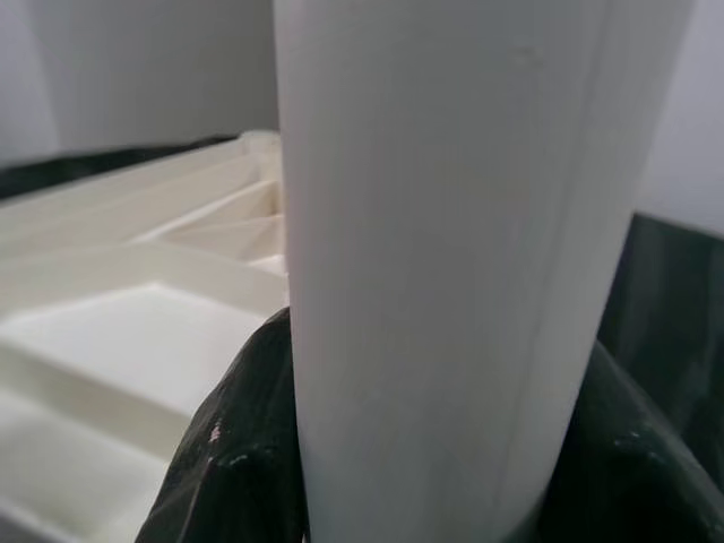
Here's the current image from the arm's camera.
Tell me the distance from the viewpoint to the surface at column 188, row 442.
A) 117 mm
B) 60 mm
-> B
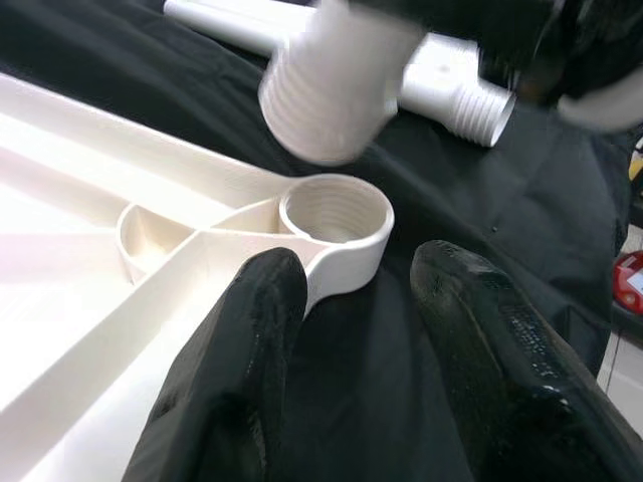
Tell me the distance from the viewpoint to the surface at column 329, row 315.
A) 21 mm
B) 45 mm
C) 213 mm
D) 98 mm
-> C
